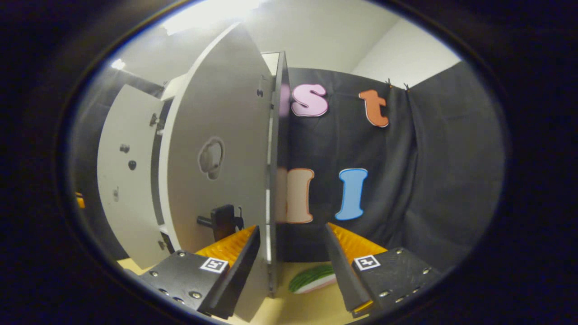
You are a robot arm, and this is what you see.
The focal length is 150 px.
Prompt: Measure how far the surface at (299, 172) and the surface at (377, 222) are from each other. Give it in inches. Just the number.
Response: 21.6

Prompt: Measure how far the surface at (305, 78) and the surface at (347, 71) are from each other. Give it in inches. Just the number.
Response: 69.1

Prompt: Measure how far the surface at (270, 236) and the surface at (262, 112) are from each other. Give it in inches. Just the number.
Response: 12.7

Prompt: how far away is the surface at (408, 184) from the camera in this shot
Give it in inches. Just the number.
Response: 24.6

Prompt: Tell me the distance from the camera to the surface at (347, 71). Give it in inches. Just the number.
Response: 68.0

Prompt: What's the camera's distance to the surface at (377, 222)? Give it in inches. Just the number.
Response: 25.3

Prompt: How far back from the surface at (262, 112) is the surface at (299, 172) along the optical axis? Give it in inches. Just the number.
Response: 14.9

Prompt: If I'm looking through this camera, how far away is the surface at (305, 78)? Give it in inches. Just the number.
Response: 27.3

